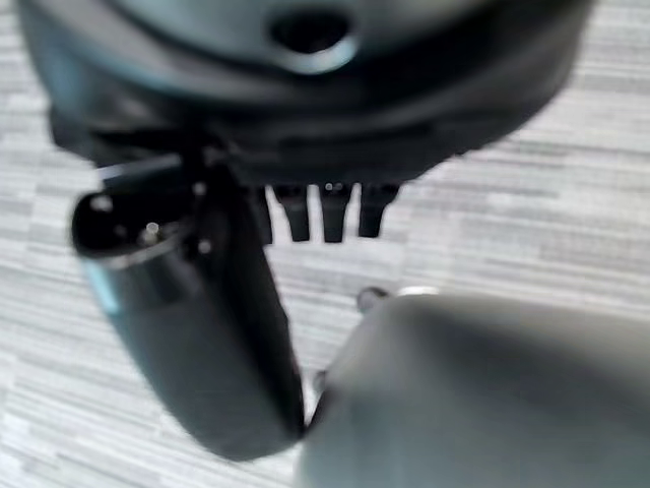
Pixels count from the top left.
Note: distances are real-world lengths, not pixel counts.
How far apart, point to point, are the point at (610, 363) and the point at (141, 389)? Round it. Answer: 79 centimetres
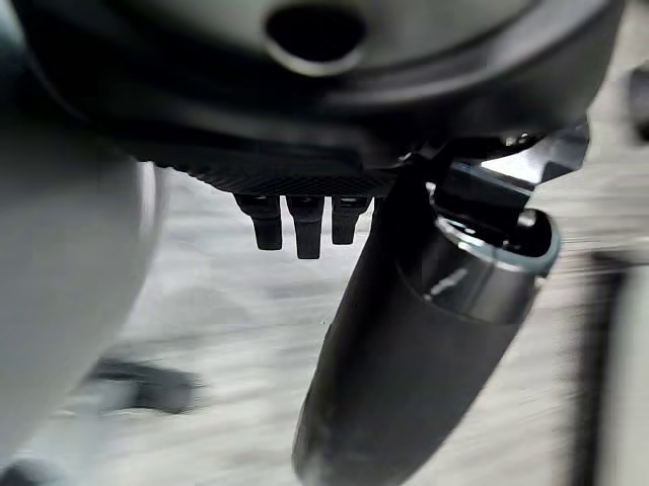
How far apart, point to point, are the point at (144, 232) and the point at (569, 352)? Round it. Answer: 104 centimetres
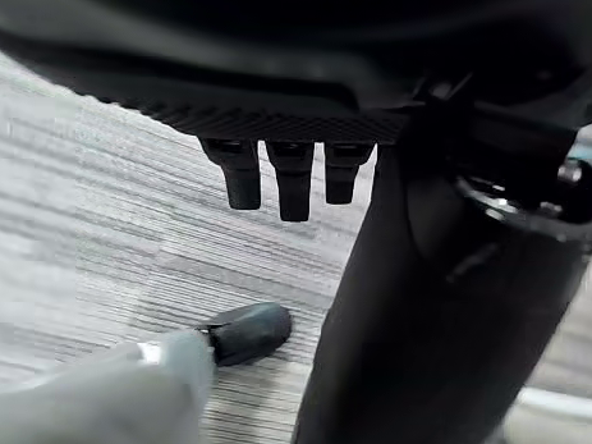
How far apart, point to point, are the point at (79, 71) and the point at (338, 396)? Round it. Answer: 9 centimetres
